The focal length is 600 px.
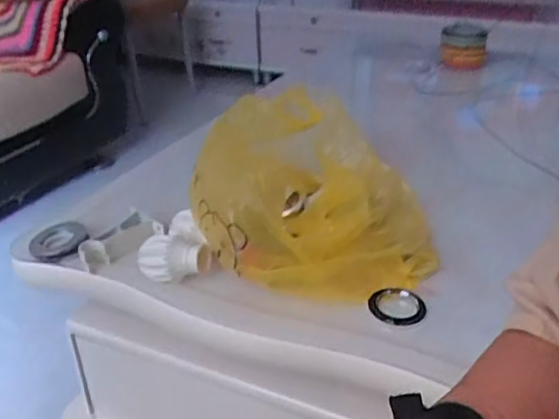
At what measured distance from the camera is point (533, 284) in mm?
406

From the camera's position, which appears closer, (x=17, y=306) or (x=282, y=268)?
(x=282, y=268)

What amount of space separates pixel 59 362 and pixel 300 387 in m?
0.512

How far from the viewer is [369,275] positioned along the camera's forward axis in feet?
2.271

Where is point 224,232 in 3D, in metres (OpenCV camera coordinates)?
(-0.061, 0.026, 0.666)

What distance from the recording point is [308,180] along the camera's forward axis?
85.8 centimetres

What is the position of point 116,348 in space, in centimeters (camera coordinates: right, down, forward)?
(-23.3, 19.9, 85.3)

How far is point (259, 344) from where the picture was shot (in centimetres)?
66.6

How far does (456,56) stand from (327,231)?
105.9 centimetres

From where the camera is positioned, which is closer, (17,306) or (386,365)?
(386,365)

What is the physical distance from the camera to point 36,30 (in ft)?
6.103

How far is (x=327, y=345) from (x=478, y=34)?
1229mm

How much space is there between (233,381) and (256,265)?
20.2 centimetres

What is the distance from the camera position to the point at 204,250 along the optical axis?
714 mm

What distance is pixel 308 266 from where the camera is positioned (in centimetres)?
67.5

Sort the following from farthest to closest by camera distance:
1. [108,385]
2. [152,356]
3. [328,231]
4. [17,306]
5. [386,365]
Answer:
[17,306] > [108,385] > [152,356] > [328,231] > [386,365]

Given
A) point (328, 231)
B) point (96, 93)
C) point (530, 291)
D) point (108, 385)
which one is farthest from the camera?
point (96, 93)

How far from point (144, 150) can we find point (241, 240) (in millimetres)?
1588

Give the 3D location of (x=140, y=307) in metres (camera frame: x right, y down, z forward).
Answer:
(-0.174, 0.122, 0.749)

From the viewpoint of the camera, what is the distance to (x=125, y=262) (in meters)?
0.786

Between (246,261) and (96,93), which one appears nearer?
(246,261)

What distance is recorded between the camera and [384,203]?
0.809m

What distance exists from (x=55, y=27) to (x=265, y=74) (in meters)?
1.258
